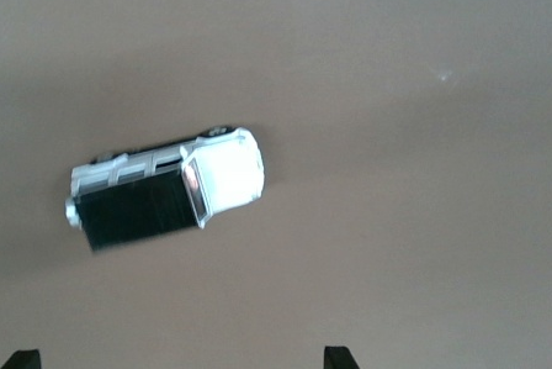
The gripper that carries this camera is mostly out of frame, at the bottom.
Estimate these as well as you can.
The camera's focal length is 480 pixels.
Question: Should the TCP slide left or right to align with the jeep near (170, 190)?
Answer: left

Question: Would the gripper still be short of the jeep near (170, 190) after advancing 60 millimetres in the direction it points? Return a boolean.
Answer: True

